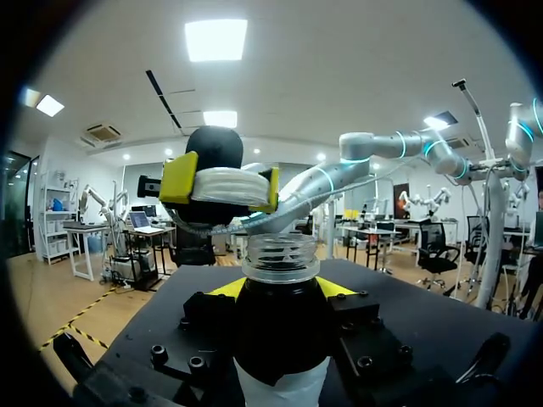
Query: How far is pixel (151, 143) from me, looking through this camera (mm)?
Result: 2923 millimeters
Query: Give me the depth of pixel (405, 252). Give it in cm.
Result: 372.9 centimeters
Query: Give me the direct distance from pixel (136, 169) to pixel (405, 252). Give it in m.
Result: 7.782 meters
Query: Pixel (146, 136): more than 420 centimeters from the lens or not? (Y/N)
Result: N
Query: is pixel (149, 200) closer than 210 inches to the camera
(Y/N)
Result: Y
